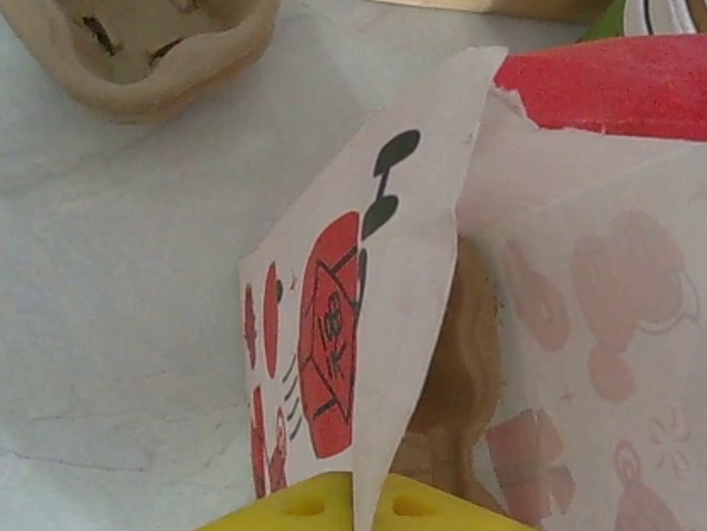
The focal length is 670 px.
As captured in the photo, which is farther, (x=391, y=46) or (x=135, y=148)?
(x=391, y=46)

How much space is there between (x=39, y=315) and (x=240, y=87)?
14.5 centimetres

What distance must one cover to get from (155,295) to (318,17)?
0.166m

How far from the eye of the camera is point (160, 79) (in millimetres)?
270

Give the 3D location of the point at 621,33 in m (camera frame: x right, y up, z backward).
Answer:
(0.114, 0.099, -0.281)

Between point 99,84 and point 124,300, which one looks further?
point 124,300

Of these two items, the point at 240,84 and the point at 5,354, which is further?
the point at 240,84

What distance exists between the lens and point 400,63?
0.356 m

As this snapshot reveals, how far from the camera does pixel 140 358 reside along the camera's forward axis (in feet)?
1.017

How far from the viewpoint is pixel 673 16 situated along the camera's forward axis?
0.246 metres

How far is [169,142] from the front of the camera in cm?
32.5

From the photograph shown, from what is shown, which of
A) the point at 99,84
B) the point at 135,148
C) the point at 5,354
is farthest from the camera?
the point at 135,148

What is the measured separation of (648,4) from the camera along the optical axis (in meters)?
0.261

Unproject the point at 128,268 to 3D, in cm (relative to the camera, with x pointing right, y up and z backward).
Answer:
(-10.6, -0.1, -31.3)

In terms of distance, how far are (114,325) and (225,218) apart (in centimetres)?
7.2

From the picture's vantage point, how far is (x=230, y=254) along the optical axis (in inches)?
12.78

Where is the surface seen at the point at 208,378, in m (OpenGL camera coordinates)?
(-0.069, -0.053, -0.315)

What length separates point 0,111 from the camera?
0.309m

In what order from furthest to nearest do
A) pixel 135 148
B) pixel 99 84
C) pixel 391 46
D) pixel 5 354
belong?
pixel 391 46 > pixel 135 148 > pixel 5 354 > pixel 99 84

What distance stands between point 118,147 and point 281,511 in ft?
0.905

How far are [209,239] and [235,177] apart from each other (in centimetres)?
3.3

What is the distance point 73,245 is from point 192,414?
0.096m

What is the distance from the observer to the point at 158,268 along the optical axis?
1.039ft
